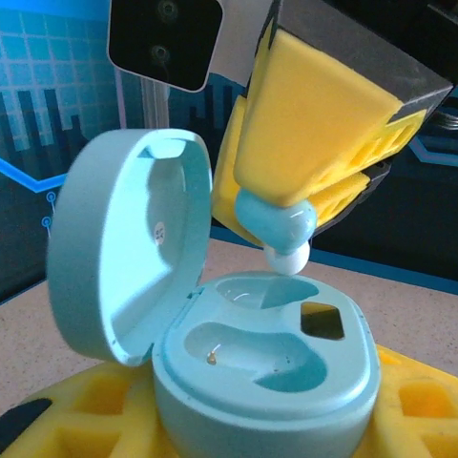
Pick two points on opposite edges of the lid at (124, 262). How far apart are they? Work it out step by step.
Real size ≈ 3.7 cm
Edges: (107, 359), (148, 130)
Apparent size = √((148 - 107)² + (359 - 130)²) = 233 px
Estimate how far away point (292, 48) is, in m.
0.083
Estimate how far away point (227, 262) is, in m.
0.688
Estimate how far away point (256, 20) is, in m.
0.147
